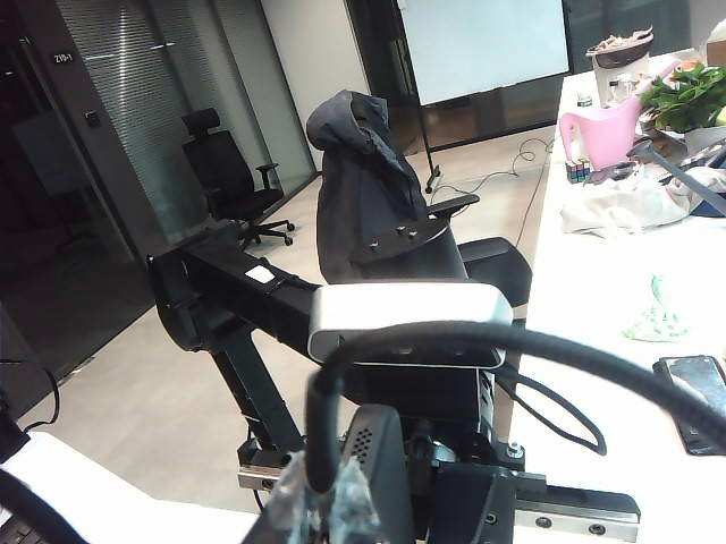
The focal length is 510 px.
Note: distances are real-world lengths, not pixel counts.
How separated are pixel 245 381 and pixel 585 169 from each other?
4.459 ft

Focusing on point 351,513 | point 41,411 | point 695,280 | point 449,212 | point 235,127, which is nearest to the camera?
point 351,513

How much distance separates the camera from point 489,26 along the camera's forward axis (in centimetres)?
357.6

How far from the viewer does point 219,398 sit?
254.6cm

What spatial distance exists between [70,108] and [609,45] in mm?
3202

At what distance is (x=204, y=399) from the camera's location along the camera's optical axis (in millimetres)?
2572

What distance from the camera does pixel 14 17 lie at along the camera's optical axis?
3.127 meters

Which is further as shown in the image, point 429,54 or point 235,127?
point 235,127

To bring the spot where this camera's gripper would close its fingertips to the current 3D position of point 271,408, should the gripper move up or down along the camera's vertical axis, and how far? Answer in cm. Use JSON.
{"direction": "down", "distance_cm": 11.4}

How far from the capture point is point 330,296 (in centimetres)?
20.0

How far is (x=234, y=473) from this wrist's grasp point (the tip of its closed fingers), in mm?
2145

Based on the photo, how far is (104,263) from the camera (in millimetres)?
3662

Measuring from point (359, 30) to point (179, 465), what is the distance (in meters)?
4.288

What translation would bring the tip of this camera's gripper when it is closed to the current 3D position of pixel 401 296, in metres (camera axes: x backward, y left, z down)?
(-0.094, -0.020, -0.028)

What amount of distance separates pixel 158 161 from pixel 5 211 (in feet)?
3.716

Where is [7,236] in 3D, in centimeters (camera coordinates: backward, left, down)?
(-314.1, 219.9, -20.7)

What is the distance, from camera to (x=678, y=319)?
32.57 inches

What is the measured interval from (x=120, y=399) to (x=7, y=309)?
96.8cm

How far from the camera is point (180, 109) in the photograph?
13.884 ft

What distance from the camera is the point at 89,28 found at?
3546mm

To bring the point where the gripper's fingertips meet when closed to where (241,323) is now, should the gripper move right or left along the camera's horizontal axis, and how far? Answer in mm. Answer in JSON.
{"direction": "left", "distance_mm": 126}

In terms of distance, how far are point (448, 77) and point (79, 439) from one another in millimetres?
3260

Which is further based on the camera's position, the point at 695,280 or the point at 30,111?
the point at 30,111

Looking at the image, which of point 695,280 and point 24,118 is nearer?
point 695,280

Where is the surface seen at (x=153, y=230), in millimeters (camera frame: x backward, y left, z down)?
(-3886, 1621, -299)

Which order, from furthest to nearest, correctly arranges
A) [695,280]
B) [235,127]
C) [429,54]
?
[235,127] > [429,54] > [695,280]

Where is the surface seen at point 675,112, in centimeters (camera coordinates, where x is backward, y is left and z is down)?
(-132.4, -78.2, -40.3)
